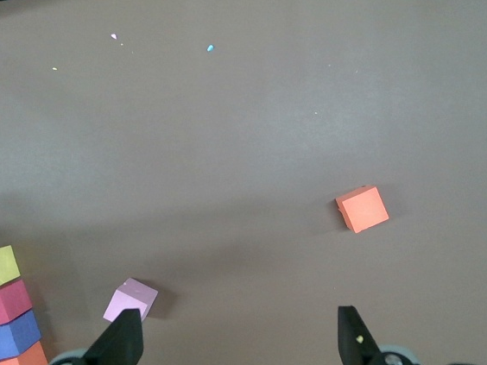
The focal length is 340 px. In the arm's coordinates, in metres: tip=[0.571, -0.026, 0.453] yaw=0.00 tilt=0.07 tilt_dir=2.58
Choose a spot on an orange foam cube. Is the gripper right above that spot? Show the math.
Orange foam cube: pixel (361, 206)
Where the gripper would land: (268, 202)
Error right in the picture ≈ 0.155 m
Error up in the picture ≈ -0.001 m
Picture right, in the arm's axes = (cos(yaw), sin(yaw)) = (cos(0.00), sin(0.00)) = (1.000, 0.000)
Picture up, in the arm's axes = (-sin(yaw), cos(yaw)) = (0.000, 1.000)
Move = error right × picture right + error up × picture up = 0.155 × (1.000, 0.000) + (-0.001) × (0.000, 1.000) = (0.155, -0.001) m
Goal = tip + move = (0.571, -0.026) + (0.155, -0.001) = (0.726, -0.027) m
Distance to move = √(0.155² + (-0.001)²) = 0.155 m
Lined up (within 0.02 m)? 0.155 ≥ 0.02, so no
